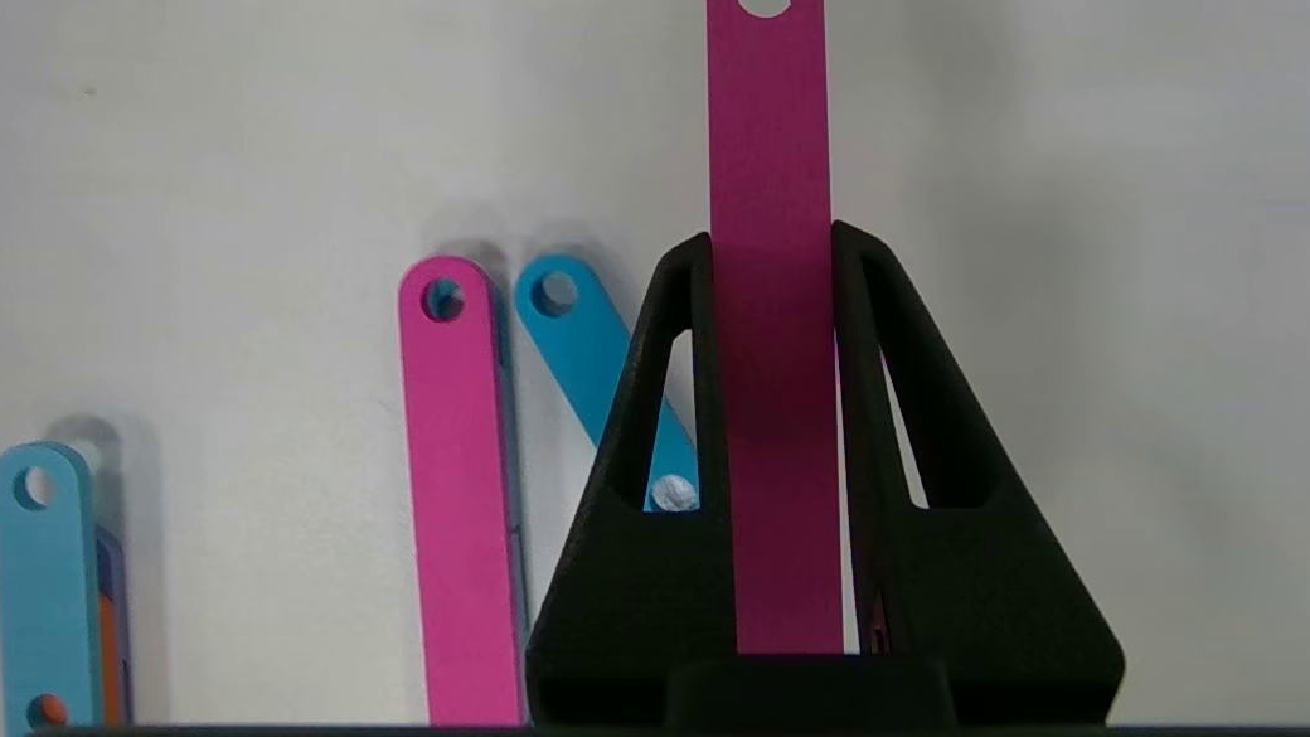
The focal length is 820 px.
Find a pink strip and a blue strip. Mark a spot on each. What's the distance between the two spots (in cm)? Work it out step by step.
Pink strip: at (452, 348), depth ≈ 17.0 cm
Blue strip: at (581, 331), depth ≈ 17.5 cm
Offset across the image ≈ 2.6 cm
Depth offset = 17.5 - 17.0 = 0.5 cm
Total distance = √(offset across the image² + depth offset²) = √(2.6² + 0.5²) = 2.6 cm
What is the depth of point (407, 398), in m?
0.17
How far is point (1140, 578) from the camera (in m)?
0.17
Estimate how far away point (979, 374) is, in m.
0.18
